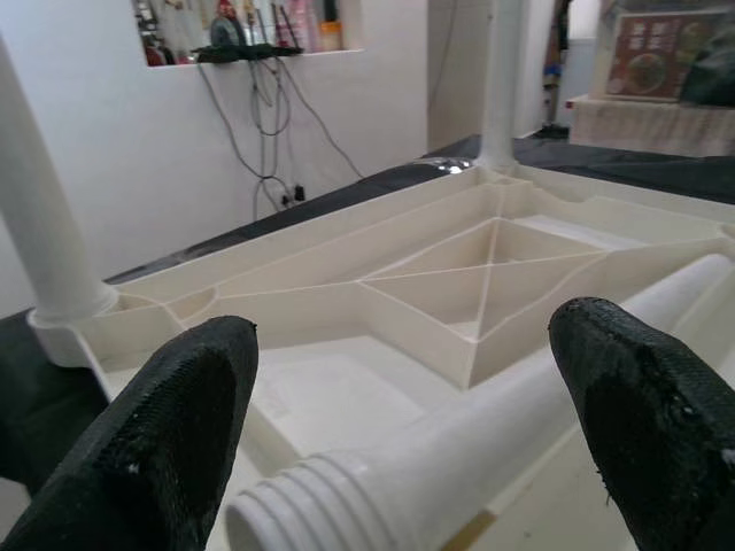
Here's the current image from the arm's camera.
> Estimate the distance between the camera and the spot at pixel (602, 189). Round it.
49 centimeters
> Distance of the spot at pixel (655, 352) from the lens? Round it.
7 centimeters
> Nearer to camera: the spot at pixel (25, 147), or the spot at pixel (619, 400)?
the spot at pixel (619, 400)
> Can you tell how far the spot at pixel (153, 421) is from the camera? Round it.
6 centimeters
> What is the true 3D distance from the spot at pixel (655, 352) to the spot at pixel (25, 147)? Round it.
34 centimeters
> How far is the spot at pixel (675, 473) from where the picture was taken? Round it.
6 centimeters
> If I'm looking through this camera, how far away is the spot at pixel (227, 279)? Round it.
37 centimeters
